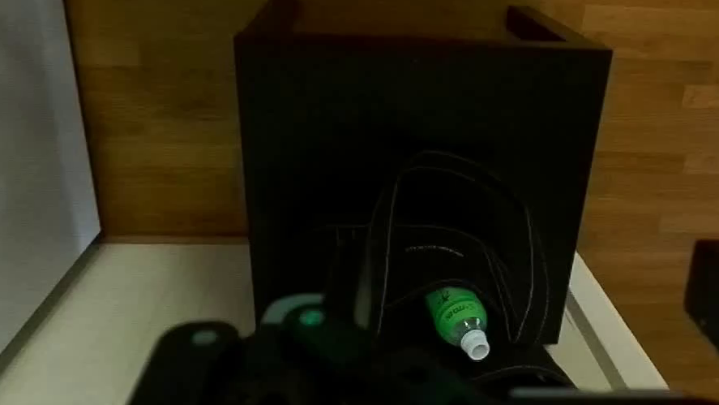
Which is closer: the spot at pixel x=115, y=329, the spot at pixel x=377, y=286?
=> The spot at pixel x=377, y=286 is in front.
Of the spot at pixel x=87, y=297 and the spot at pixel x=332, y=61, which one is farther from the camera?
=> My answer is the spot at pixel x=87, y=297.
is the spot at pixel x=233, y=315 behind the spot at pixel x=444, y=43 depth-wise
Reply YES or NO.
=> YES.
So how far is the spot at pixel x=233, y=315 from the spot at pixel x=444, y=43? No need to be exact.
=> roughly 0.7 meters
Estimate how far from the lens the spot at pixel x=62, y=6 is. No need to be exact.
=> Looks like 1.2 meters.
